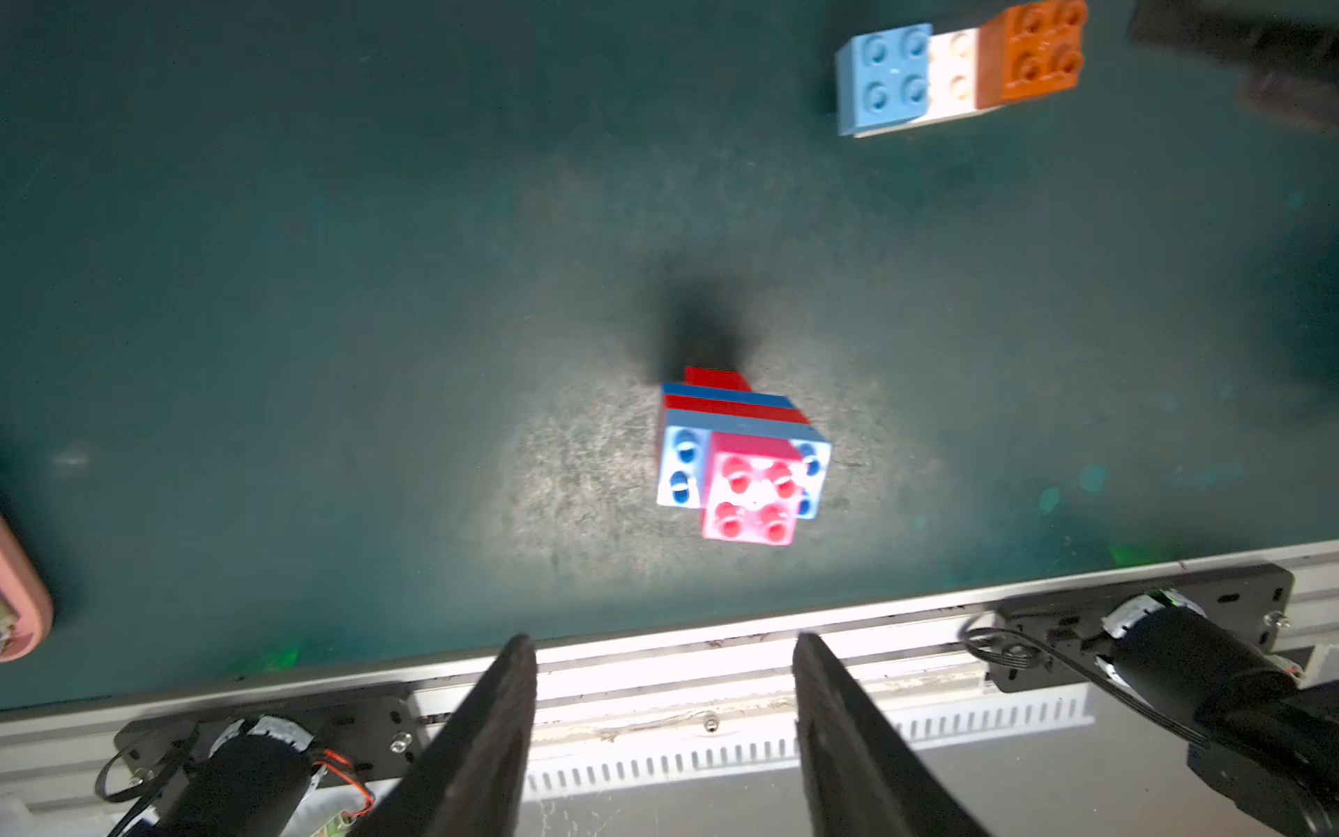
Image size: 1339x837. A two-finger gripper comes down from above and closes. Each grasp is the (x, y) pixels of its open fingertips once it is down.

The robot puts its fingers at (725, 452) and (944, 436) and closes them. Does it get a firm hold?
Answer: No

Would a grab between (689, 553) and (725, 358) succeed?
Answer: Yes

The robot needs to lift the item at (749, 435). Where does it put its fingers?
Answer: [[630, 452], [847, 474]]

